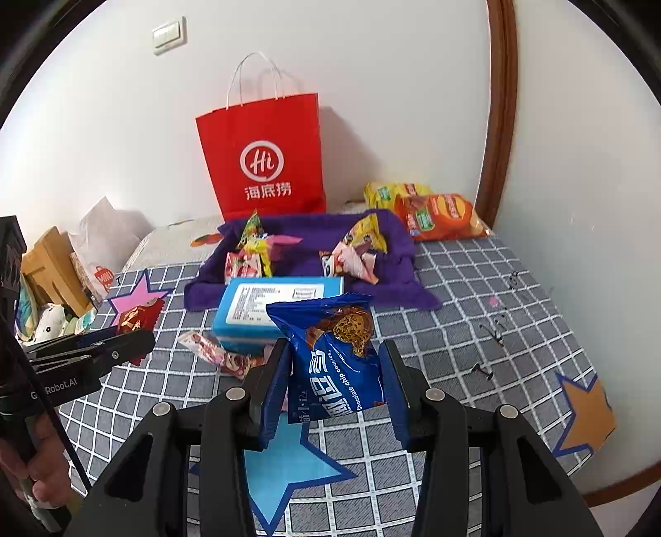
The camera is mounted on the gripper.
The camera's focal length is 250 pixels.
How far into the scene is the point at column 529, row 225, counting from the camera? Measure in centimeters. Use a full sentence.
The point at column 529, row 225 sits 49.6 cm from the camera.
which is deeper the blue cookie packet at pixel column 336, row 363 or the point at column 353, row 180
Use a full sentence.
Of the two, the blue cookie packet at pixel column 336, row 363 and the point at column 353, row 180, the farther is the point at column 353, row 180.
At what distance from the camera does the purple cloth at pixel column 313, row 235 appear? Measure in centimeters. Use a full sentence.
Along the camera's viewing axis, the purple cloth at pixel column 313, row 235 is 49.6 cm out.
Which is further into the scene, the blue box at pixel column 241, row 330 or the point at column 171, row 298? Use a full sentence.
Of the blue box at pixel column 241, row 330 and the point at column 171, row 298, the one sitting further away is the point at column 171, row 298.
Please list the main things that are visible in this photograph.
Gripper, snack packets, box, purple cloth, red bag, star shapes, checked surface, hand
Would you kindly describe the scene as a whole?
A black two-fingered gripper reaches over a grey and white checked surface, with a blue snack packet between its fingers. Behind the packet are a blue and white box and a crumpled purple cloth with colourful wrapped snacks on it, while a red paper bag with white handles stands against a pale wall. Star-shaped pieces in several colours lie on the checked surface, and part of a person's hand is visible at the left edge.
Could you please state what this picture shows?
The picture shows a black gripper positioned around a blue snack packet, with other packets, a box, a purple cloth and a red bag on and around a grey checked surface.
